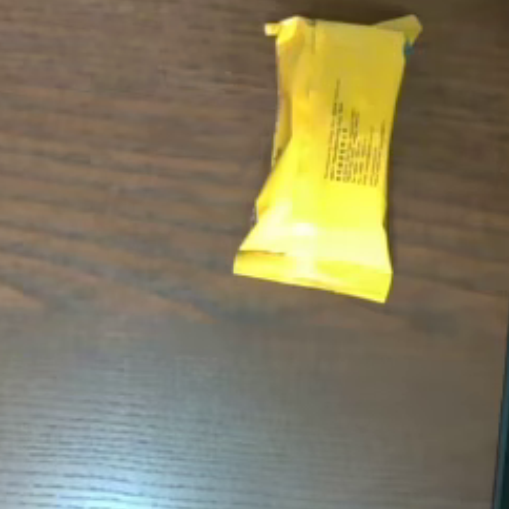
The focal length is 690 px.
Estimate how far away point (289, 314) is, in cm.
30.2
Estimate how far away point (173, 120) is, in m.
0.295
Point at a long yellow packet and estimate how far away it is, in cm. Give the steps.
Position in the image: (314, 247)
Edge pixels: (310, 286), (345, 23)
Size in the image = √((345 - 310)² + (286 - 23)²) = 265 px
Actual size ≈ 10.5 cm
Depth = focal length × actual size / size in the image = 690 × 10.5 / 265 = 27.3 cm
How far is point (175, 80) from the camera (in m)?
0.294
